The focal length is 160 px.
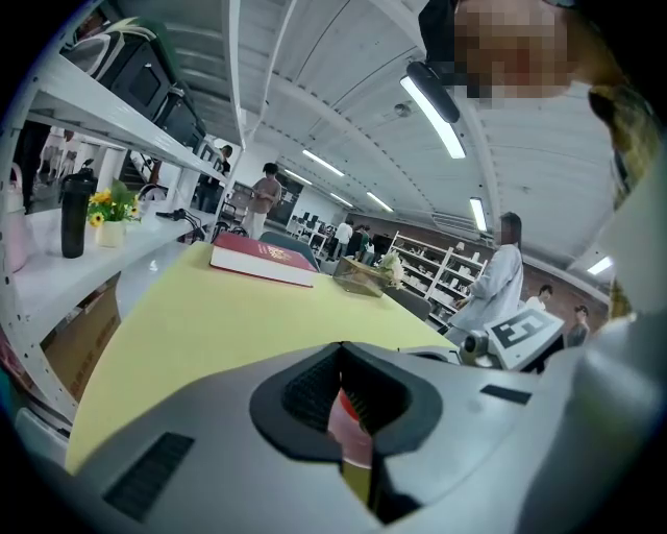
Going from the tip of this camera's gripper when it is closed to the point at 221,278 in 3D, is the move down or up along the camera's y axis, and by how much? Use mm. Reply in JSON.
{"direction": "up", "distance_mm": 29}

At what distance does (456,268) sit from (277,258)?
180.10 inches

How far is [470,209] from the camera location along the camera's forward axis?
281.4 cm

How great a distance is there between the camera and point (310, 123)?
2.558 meters

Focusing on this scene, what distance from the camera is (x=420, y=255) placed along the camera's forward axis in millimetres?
4418

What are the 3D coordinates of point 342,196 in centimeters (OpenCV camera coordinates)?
(23.5, -228.4, 486.7)

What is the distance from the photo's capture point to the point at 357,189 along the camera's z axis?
4676 mm

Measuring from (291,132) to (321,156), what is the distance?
3.461 ft

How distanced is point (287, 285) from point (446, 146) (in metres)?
2.277

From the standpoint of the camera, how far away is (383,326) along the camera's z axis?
1.300ft

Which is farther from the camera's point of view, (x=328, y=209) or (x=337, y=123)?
(x=328, y=209)

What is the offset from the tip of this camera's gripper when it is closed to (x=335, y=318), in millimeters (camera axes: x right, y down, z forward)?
(-8, 61, 228)

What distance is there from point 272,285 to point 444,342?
0.594 meters

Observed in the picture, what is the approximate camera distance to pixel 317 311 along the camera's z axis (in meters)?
0.334

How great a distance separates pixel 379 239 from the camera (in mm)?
5355

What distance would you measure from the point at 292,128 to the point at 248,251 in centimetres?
420.7

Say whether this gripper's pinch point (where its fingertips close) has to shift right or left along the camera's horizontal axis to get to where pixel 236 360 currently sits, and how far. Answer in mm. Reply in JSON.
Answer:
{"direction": "left", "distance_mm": 120}

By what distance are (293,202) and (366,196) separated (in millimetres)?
2380

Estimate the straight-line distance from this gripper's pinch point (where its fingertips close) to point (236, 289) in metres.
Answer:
0.252

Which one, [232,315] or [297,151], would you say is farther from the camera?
[297,151]

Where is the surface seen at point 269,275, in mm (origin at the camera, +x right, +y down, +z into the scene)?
(-161, 22, 369)

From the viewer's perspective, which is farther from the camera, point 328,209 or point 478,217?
point 328,209

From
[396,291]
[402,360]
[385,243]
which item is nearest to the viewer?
[402,360]

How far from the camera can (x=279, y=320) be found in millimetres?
250

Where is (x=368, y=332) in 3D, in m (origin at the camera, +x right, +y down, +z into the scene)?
(0.076, 0.149, 0.339)

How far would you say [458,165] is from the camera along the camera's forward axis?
191.2 centimetres

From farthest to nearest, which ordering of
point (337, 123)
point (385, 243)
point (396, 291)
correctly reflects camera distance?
point (385, 243) → point (337, 123) → point (396, 291)
